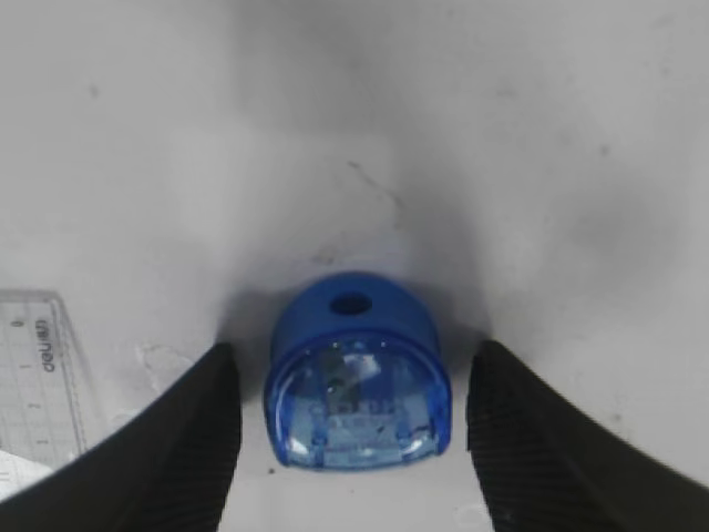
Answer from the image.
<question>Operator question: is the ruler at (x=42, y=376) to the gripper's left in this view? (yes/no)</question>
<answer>Yes.</answer>
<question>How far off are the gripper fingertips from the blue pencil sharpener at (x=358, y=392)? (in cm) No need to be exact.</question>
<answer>2</answer>
